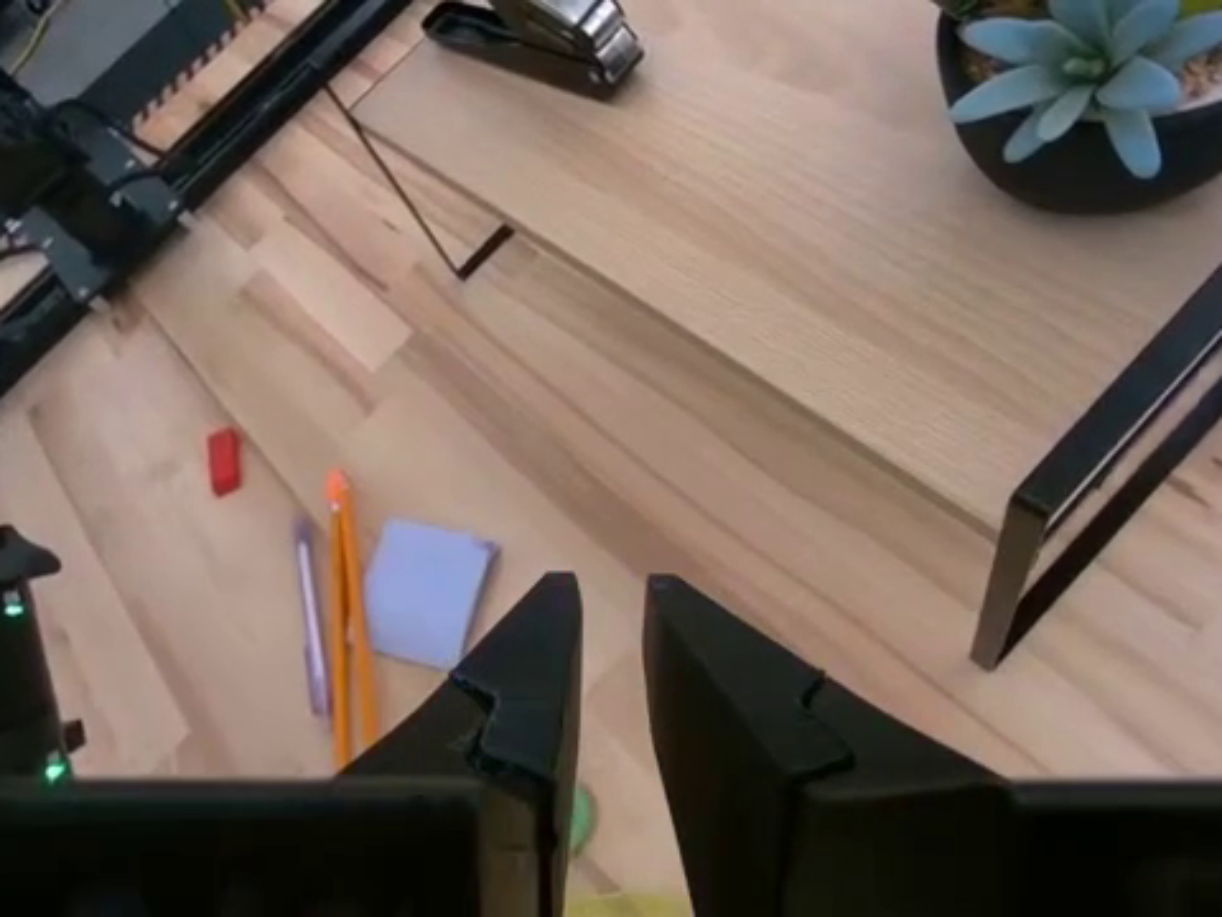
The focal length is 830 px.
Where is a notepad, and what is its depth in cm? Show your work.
Location: (431, 561)
Endpoints: (401, 659), (442, 528)
Size in the image = √((442 - 401)² + (659 - 528)²) = 137 px
Physical size ≈ 7.7 cm
Depth = focal length × physical size / size in the image = 830 × 7.7 / 137 = 46.6 cm
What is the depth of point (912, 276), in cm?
29.0
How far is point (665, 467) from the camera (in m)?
0.46
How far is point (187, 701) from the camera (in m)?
0.50
